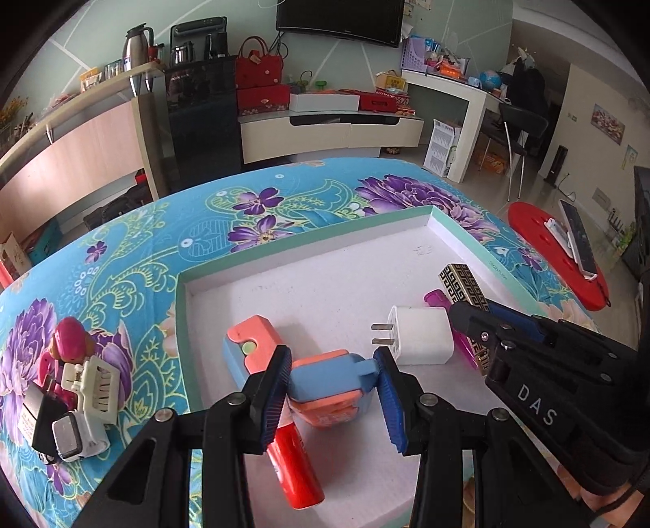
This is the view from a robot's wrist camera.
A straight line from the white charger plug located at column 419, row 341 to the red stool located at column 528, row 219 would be 441 millimetres long.
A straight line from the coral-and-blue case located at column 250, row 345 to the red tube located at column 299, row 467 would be 86 millimetres long.
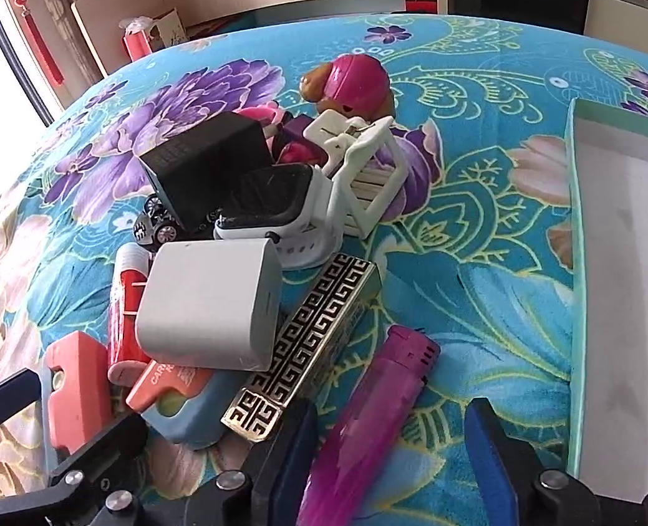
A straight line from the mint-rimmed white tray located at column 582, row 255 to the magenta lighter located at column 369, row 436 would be 94 millimetres long.
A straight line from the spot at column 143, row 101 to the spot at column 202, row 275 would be 325 millimetres long.
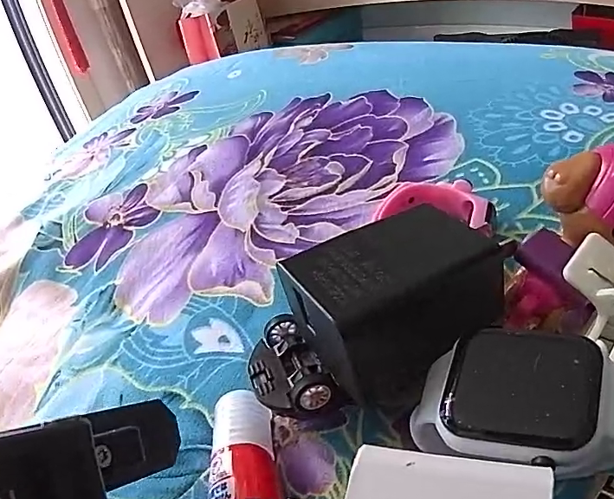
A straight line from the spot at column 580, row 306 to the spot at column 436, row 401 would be 54 millimetres long.
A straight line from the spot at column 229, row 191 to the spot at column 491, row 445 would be 228 millimetres long.
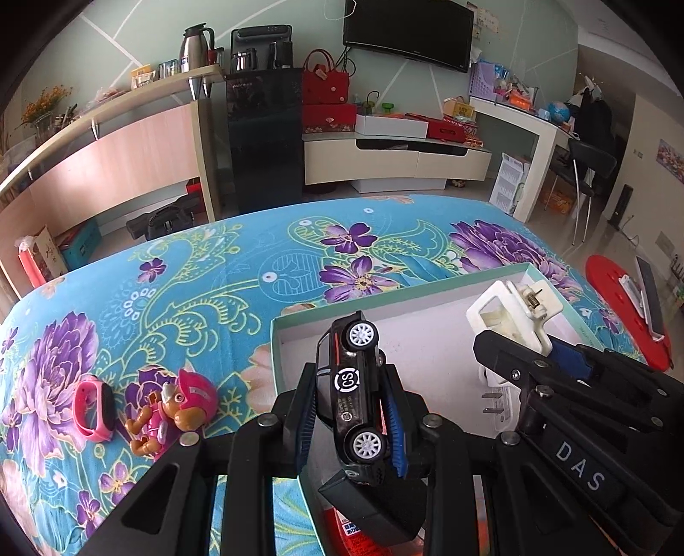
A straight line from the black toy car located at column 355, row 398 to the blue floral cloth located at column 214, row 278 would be 219 millimetres long.
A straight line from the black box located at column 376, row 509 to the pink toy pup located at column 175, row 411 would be 134 millimetres long.
